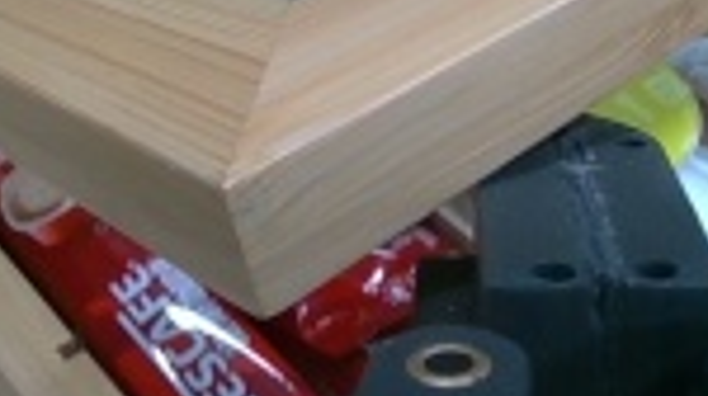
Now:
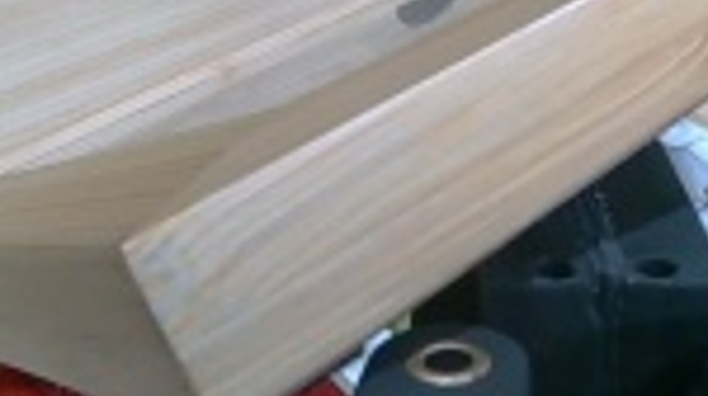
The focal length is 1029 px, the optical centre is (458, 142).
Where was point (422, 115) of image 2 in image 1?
moved
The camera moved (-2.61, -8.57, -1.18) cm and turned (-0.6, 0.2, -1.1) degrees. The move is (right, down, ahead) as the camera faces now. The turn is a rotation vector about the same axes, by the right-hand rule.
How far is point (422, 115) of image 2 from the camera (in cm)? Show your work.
Same point in image 1: it moved, so can't triangulate
Depth by eye ≈ 7.4 cm
